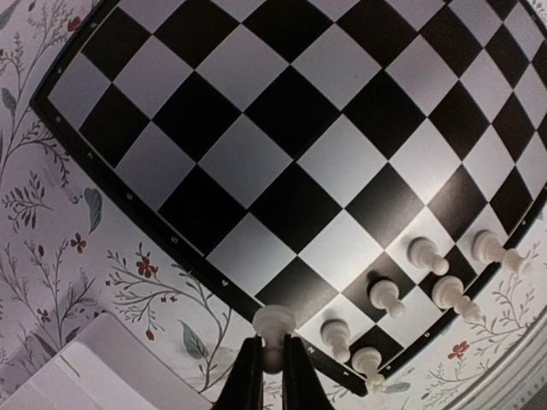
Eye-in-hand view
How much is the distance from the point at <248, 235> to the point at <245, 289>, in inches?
1.2 inches
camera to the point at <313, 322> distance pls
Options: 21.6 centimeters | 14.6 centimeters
14.6 centimeters
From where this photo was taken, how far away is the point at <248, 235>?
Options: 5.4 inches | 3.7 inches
5.4 inches
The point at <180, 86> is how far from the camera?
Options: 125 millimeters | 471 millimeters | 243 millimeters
125 millimeters
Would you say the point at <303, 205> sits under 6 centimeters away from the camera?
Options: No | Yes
No
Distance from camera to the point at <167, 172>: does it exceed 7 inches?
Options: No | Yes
No
